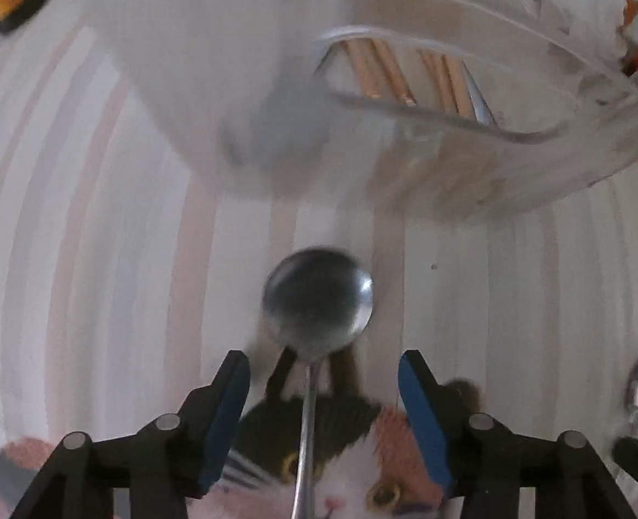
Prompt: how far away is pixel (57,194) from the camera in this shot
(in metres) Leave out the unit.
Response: 0.147

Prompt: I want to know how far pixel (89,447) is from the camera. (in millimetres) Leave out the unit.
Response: 56

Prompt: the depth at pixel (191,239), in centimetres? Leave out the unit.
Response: 15.3

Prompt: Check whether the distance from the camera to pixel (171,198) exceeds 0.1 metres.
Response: yes

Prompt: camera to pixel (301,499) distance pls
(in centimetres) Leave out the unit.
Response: 13.5

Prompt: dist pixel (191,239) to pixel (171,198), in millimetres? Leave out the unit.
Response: 25

